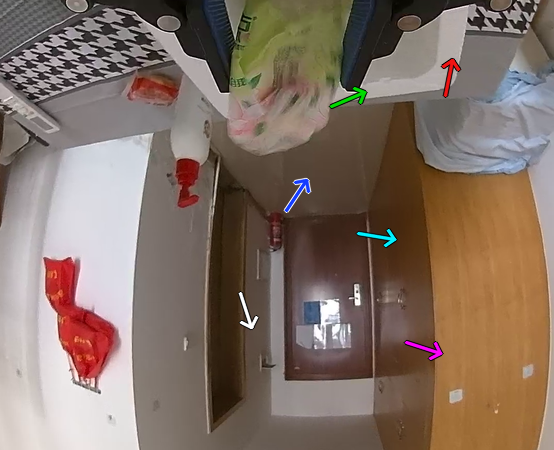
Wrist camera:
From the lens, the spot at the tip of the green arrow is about 0.20 metres away.
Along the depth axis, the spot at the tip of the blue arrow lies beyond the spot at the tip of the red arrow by 2.63 metres.
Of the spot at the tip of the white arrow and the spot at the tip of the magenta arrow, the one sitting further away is the spot at the tip of the white arrow.
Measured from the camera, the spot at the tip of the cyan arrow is 2.03 metres away.
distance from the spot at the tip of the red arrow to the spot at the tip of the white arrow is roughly 3.07 metres
